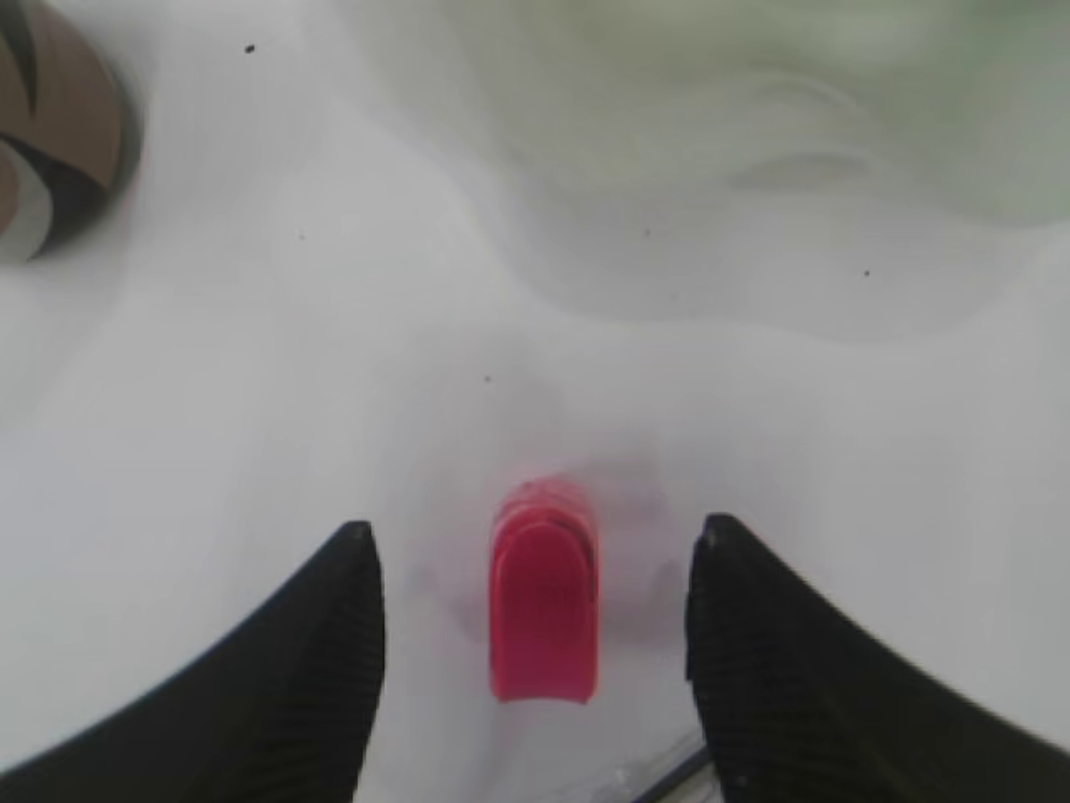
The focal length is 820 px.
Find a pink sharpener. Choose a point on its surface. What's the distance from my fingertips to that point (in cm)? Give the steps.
Where the fingertips would meet: at (530, 541), depth ≈ 12.1 cm
Pink sharpener: at (545, 609), depth ≈ 14.0 cm
Ahead = object depth - fingertip depth = 14.0 - 12.1 = 1.9 cm
Right of the fingertips ≈ 0.2 cm
Down from the fingertips ≈ 1.6 cm
Distance = sqrt(ahead^2 + right^2 + down^2) = sqrt(1.9^2 + 0.2^2 + 1.6^2) = 2.5 cm
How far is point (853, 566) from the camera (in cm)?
17.0
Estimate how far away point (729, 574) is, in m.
0.098
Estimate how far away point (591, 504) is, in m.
0.173
